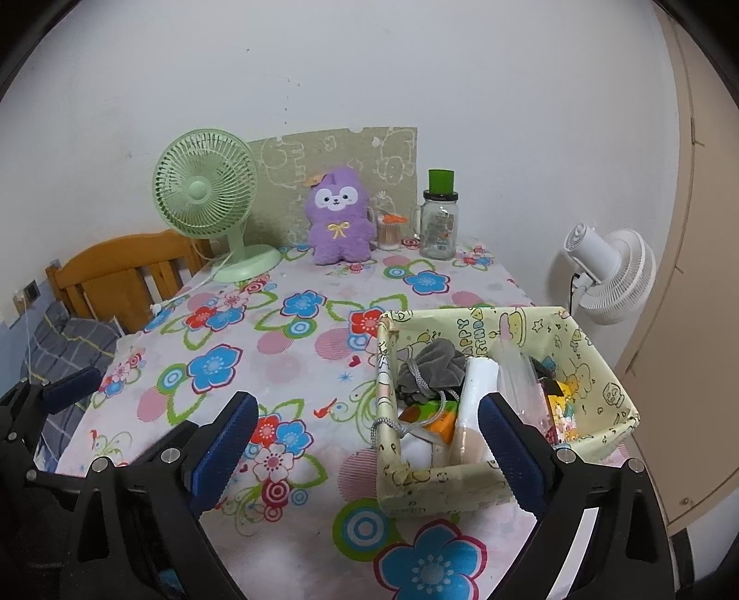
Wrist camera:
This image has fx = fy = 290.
Is it the case that the spot at x=212, y=153 is closer to the camera than the spot at x=446, y=153?
yes
How far does the camera sit from the spot at x=293, y=136?
approximately 21.7 inches
distance camera the spot at x=540, y=357
approximately 10.7 inches
Depth reading at the spot at x=255, y=449?
approximately 9.7 inches
